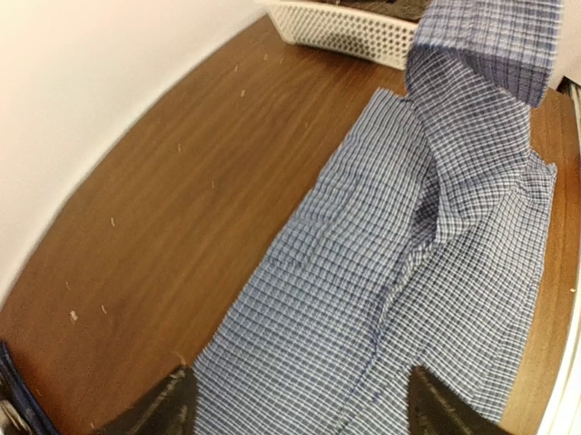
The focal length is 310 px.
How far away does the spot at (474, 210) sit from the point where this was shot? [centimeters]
About 24 cm
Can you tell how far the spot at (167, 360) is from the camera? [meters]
About 0.28 m
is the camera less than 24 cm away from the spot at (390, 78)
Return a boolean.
False
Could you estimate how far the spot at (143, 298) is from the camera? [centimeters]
About 31 cm
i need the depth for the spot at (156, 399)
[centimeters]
About 7 cm
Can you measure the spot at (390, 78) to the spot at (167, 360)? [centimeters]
About 50 cm
